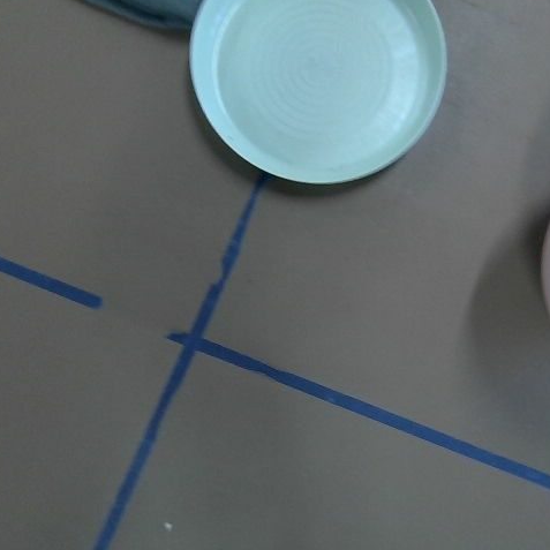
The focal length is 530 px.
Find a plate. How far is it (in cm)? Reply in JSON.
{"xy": [321, 88], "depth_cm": 39.7}
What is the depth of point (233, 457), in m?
0.39
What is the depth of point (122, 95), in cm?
38.8
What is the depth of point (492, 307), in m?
0.41
